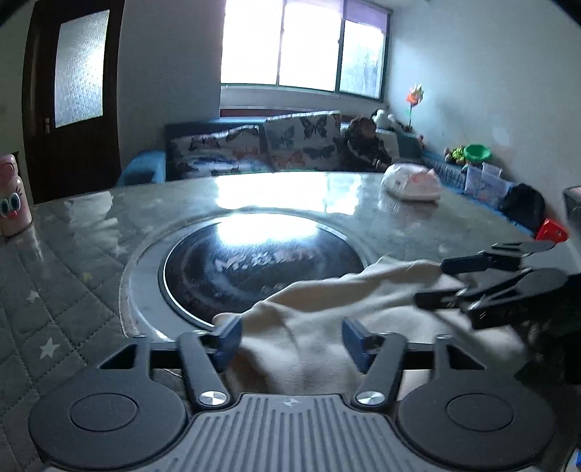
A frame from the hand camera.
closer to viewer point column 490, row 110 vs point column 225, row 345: point column 225, row 345
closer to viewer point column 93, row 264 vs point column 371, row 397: point column 371, row 397
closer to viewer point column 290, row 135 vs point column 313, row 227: point column 313, row 227
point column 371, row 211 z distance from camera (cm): 45.0
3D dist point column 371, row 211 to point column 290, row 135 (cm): 153.5
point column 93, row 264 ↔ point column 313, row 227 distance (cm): 29.7
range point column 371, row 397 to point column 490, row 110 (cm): 260.6
